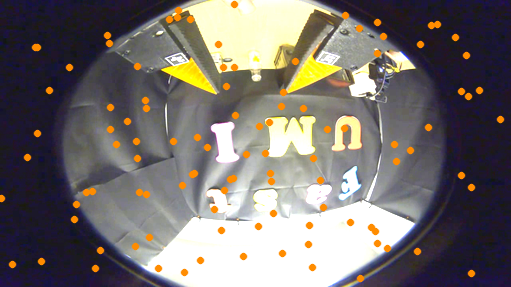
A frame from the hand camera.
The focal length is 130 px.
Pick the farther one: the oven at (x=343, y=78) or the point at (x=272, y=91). The point at (x=272, y=91) is the farther one.
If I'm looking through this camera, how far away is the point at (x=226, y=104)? Close to 0.783 m.
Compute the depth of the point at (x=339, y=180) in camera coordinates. Roughly 0.853 m from the viewpoint.
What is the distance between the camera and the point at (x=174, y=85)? It's about 0.724 m away.
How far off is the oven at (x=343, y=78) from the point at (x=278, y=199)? My estimate is 1.002 m.
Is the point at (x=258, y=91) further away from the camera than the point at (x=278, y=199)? no
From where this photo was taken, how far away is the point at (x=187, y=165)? That's 0.821 m.
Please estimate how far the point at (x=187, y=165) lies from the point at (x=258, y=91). ~0.758 m
